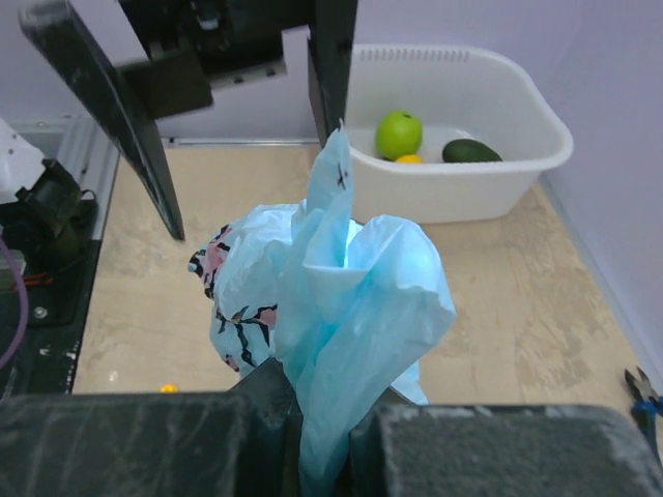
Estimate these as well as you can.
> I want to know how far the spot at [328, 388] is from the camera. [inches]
Close to 3.1 inches.
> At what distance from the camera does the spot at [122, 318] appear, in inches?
Somewhere near 21.5 inches.
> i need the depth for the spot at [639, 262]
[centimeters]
Somewhere near 63.5 centimeters.
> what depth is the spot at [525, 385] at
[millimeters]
Close to 555 millimeters.
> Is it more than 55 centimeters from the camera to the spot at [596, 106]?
Yes
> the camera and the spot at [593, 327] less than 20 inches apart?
No
